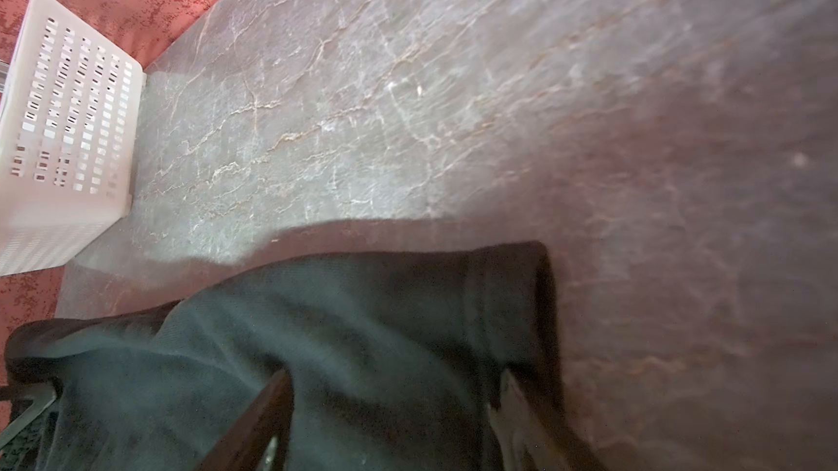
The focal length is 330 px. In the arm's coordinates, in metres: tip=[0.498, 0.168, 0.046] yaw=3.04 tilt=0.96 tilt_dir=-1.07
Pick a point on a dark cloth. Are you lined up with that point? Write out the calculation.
Dark cloth: pixel (392, 333)
Spot straight below the gripper: (425, 379)
Offset right in the picture ≈ -0.010 m
Offset up in the picture ≈ 0.013 m
Picture right, in the arm's axes = (cos(yaw), sin(yaw)) = (cos(3.04), sin(3.04)) = (-0.995, 0.101)
Picture up, in the arm's axes = (-sin(yaw), cos(yaw)) = (-0.101, -0.995)
Move = offset right × picture right + offset up × picture up = -0.010 × (-0.995, 0.101) + 0.013 × (-0.101, -0.995) = (0.009, -0.014) m
Goal = tip + move = (0.498, 0.168) + (0.009, -0.014) = (0.507, 0.154) m
Distance to move = √(0.009² + (-0.014)²) = 0.017 m
Lined up (within 0.02 m)? 0.017 < 0.02, so yes
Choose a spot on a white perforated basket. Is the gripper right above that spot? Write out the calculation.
White perforated basket: pixel (52, 192)
Spot straight below the gripper: (425, 379)
Offset right in the picture ≈ -0.373 m
Offset up in the picture ≈ 0.121 m
Picture right, in the arm's axes = (cos(yaw), sin(yaw)) = (cos(3.04), sin(3.04)) = (-0.995, 0.101)
Picture up, in the arm's axes = (-sin(yaw), cos(yaw)) = (-0.101, -0.995)
Move = offset right × picture right + offset up × picture up = -0.373 × (-0.995, 0.101) + 0.121 × (-0.101, -0.995) = (0.359, -0.158) m
Goal = tip + move = (0.498, 0.168) + (0.359, -0.158) = (0.857, 0.010) m
Distance to move = √(0.359² + (-0.158)²) = 0.392 m
Lined up (within 0.02 m)? 0.392 ≥ 0.02, so no
